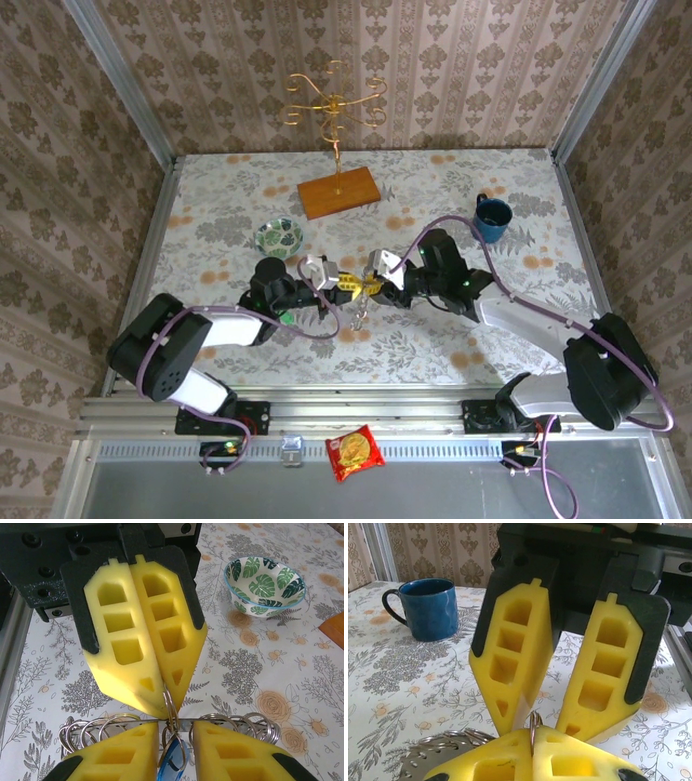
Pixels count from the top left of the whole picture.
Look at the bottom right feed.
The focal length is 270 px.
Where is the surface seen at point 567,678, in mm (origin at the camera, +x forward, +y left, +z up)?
(375, -66, -36)

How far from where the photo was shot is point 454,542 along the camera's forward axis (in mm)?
691

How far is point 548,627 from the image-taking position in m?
0.122

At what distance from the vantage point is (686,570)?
0.113m

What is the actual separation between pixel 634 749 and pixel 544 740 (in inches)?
9.27

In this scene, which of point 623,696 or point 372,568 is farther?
point 372,568

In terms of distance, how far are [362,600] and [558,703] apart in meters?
0.529

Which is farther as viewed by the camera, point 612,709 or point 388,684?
point 388,684

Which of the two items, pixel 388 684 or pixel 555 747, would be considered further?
pixel 388 684

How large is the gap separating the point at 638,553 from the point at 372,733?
0.311 meters

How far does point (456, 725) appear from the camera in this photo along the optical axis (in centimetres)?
30.7

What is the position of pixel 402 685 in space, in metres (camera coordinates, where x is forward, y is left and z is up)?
(0.365, 0.157, -0.045)

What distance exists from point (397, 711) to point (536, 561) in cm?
28.2

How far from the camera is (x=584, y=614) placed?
0.143m

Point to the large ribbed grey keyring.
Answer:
(422, 766)

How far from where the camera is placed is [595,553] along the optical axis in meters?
0.108

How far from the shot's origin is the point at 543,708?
327 mm

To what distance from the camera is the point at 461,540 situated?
2.242 ft
